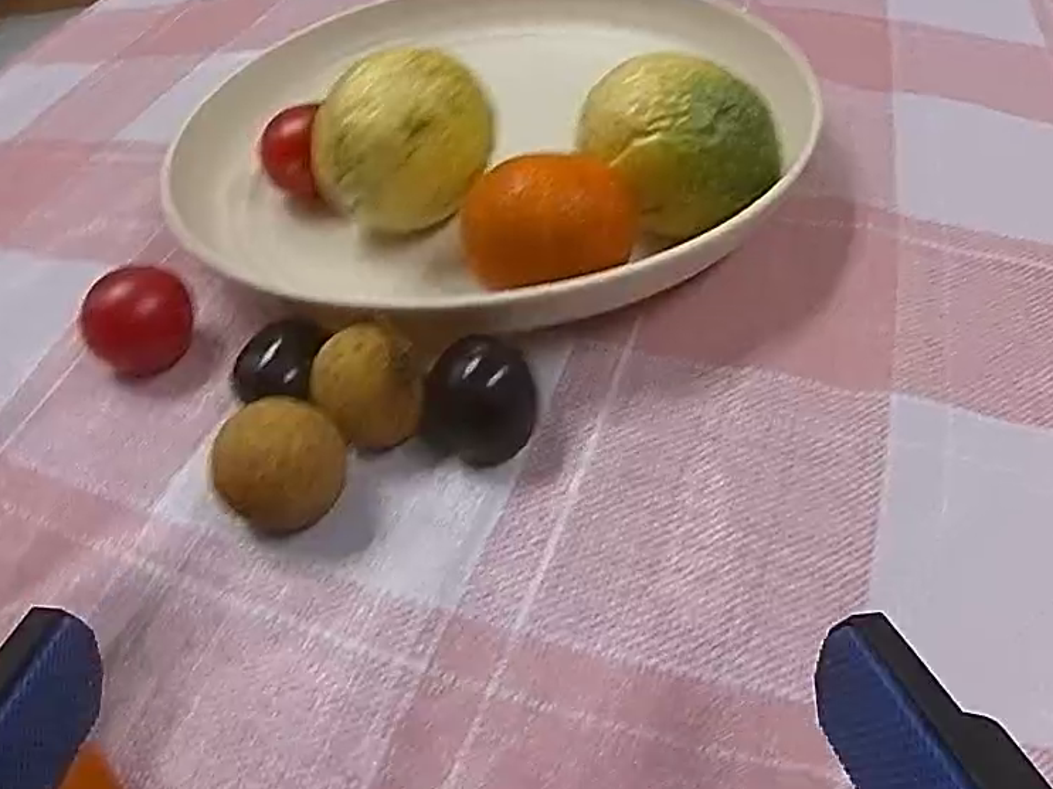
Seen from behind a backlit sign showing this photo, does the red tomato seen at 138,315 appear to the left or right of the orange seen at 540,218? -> right
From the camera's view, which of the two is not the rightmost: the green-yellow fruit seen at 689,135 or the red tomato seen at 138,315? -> the red tomato
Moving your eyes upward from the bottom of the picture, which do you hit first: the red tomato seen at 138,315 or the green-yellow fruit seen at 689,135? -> the red tomato
